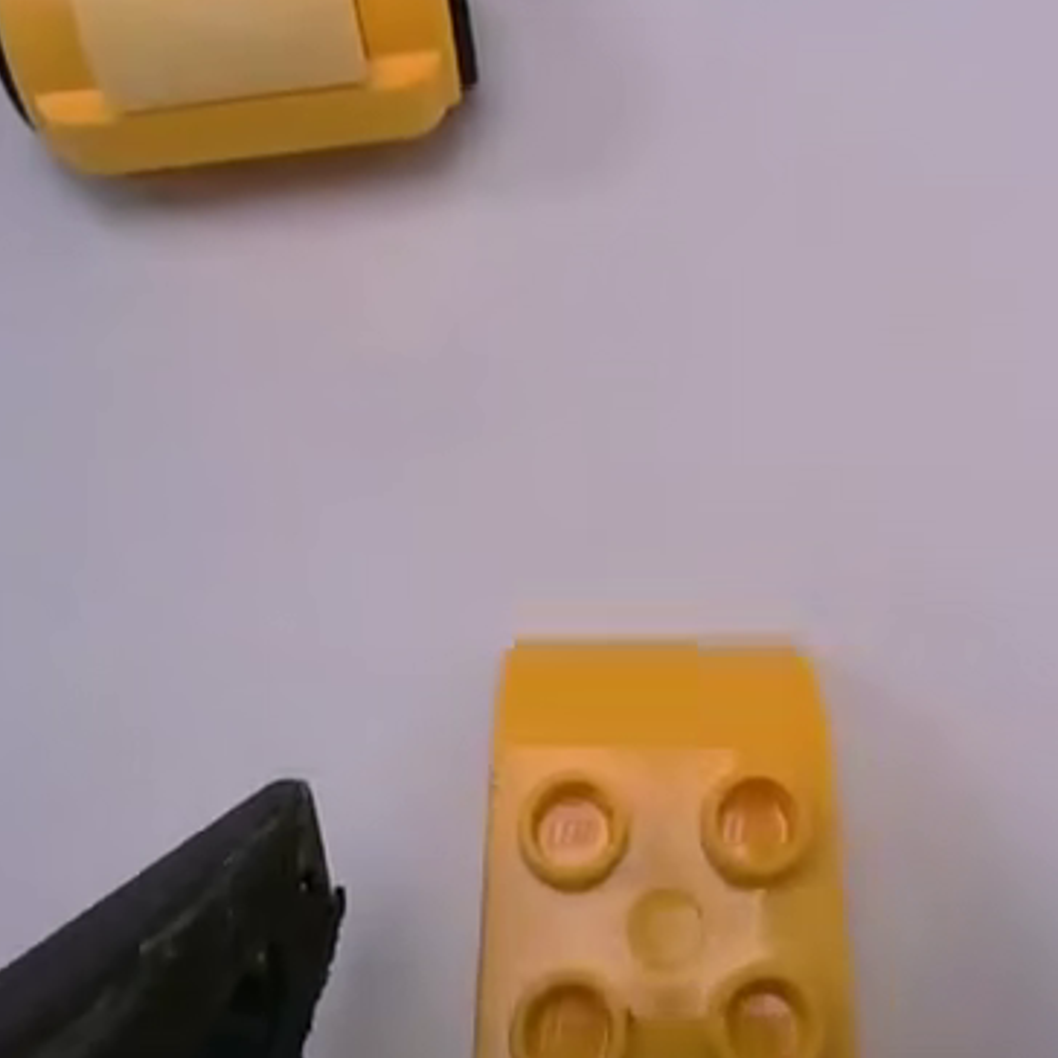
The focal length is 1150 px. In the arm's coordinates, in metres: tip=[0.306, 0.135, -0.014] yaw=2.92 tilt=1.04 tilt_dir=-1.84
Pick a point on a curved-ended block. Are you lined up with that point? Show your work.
Curved-ended block: pixel (664, 882)
Going straight down, the gripper lands at: (707, 851)
Gap right in the image ≈ -0.003 m
Gap up in the image ≈ -0.003 m
Image right, in the arm's axes = (cos(yaw), sin(yaw)) = (cos(2.92), sin(2.92)) = (-0.976, 0.220)
Image up, in the arm's axes = (-sin(yaw), cos(yaw)) = (-0.220, -0.976)
Move = gap right × image right + gap up × image up = -0.003 × (-0.976, 0.220) + (-0.003) × (-0.220, -0.976) = (0.004, 0.002) m
Goal = tip + move = (0.306, 0.135) + (0.004, 0.002) = (0.310, 0.137) m
Length of the move = √(0.004² + 0.002²) = 0.004 m
Lined up (within 0.02 m)? 0.004 < 0.02, so yes
